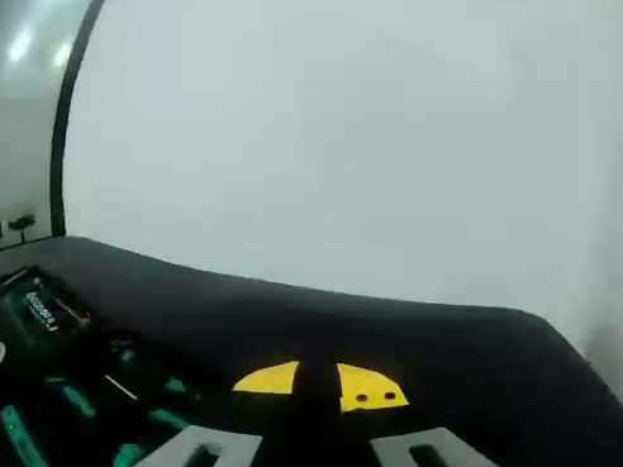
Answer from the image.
Q1. In this picture, how far from the camera is the point at x=250, y=247? No need to be exact.
A1. 41 centimetres

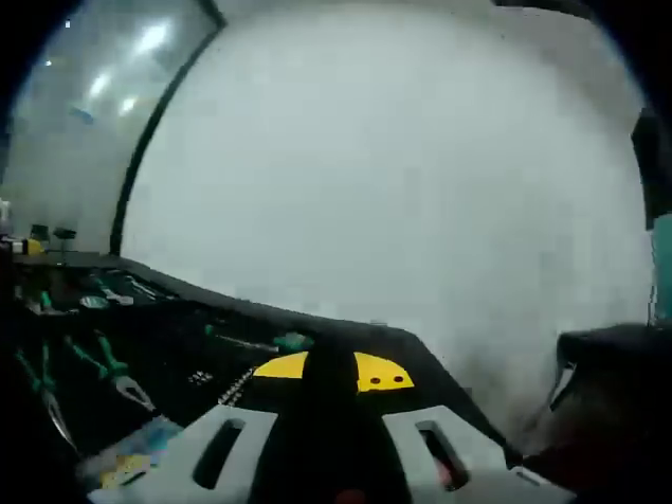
Q2. In this picture, how far from the camera is the point at x=166, y=306? No need to be exact.
A2. 29 centimetres

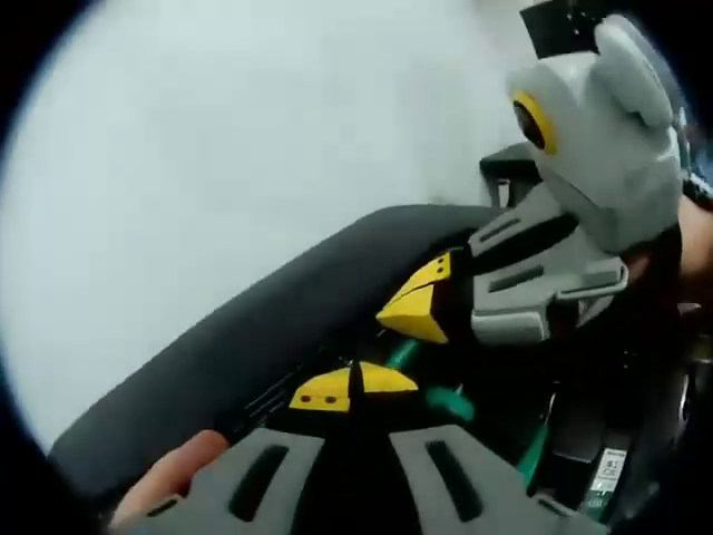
Q3. In this picture, how far from the camera is the point at x=501, y=137? No need to be exact.
A3. 101 centimetres

